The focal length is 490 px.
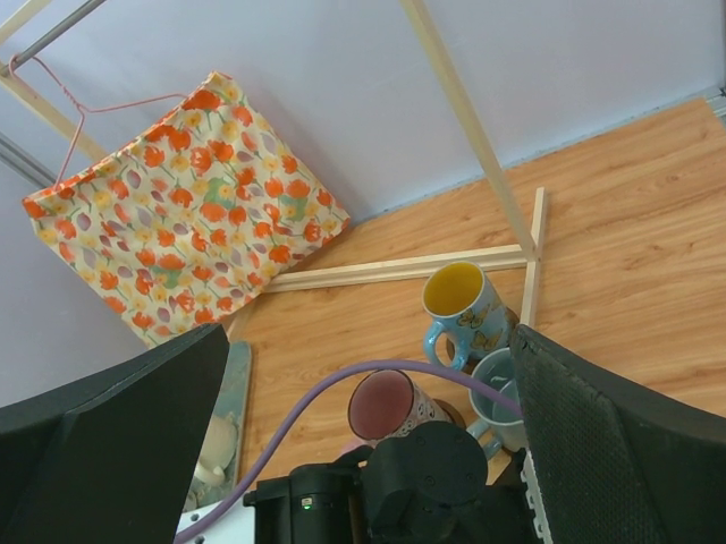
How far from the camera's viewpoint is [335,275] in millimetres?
909

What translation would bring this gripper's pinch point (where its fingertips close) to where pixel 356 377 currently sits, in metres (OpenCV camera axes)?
(-0.009, 0.146, 0.612)

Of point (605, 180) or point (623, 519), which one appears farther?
point (605, 180)

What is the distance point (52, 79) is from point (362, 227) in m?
0.599

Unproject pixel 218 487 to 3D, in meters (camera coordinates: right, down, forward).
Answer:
(-0.225, 0.338, 0.770)

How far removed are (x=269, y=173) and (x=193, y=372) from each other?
2.503 ft

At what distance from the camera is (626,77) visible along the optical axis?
29.45 inches

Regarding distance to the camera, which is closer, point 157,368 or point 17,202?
point 157,368

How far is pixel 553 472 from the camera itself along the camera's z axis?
0.109 m

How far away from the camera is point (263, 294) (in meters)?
1.037

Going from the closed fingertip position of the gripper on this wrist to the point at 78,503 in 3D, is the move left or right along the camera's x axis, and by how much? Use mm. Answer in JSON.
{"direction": "left", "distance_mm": 47}

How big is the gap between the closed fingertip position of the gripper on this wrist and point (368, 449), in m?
0.250

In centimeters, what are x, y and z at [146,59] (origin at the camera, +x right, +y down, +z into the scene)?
(-35.6, -35.2, 81.3)

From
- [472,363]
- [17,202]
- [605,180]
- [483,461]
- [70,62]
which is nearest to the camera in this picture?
[483,461]

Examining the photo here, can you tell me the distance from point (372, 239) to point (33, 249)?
2.136 ft

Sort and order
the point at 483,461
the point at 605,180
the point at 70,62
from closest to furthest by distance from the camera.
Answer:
the point at 483,461 → the point at 605,180 → the point at 70,62

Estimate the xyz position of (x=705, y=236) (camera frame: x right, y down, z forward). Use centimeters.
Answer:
(43.2, -4.5, 59.3)

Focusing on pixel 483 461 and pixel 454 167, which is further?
pixel 454 167

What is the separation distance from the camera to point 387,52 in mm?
755

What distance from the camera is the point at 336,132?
34.55 inches

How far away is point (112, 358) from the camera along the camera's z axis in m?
1.023

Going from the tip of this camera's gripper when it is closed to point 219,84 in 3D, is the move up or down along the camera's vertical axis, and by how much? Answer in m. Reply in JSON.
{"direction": "up", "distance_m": 0.310}

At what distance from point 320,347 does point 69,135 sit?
51.9cm

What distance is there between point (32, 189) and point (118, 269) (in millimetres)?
314

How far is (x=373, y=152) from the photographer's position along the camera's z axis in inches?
35.48

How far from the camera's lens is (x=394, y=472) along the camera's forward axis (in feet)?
0.993

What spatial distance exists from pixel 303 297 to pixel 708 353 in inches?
26.18
